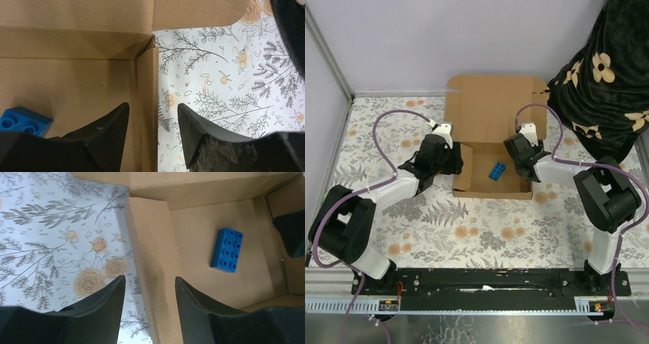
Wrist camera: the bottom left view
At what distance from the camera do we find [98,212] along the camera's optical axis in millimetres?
217

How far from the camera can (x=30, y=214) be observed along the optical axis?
0.20 m

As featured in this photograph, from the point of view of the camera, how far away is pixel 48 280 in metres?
0.20

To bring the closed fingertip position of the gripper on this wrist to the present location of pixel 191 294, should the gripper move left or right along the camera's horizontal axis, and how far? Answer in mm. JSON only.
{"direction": "right", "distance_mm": 26}

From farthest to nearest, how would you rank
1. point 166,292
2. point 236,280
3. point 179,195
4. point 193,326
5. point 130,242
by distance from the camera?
point 236,280
point 130,242
point 179,195
point 166,292
point 193,326

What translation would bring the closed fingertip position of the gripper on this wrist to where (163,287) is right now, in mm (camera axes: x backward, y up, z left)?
(-15, -11, -13)

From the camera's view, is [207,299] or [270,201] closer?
[207,299]

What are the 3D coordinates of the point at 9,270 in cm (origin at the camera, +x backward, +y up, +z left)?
(-19.1, -1.3, 17.9)

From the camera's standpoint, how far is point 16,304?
0.624ft

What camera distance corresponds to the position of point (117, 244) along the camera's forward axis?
0.22m

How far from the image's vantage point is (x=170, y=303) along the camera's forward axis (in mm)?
166

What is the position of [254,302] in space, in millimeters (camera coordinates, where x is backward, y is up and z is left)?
(-259, -73, -171)

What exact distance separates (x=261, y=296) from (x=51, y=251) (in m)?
0.33

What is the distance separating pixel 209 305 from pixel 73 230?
0.20 m

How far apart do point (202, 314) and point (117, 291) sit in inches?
2.62

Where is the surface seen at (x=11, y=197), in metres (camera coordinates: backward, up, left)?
(-0.196, 0.080, 0.182)

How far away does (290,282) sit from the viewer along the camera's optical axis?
0.890ft

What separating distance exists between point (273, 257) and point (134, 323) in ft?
0.86

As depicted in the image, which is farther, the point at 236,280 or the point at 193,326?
the point at 236,280

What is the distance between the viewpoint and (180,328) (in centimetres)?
16.7

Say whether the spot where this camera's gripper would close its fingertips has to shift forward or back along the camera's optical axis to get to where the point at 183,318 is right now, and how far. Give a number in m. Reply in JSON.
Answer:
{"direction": "back", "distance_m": 0.038}

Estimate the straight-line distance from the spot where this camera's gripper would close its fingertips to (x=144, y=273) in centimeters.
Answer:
1.2

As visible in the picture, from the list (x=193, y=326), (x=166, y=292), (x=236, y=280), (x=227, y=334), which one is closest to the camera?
(x=227, y=334)

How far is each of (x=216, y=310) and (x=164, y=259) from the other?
10.2 centimetres

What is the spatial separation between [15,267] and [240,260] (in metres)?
0.33

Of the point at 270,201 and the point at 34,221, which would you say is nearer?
the point at 34,221

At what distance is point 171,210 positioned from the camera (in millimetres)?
240
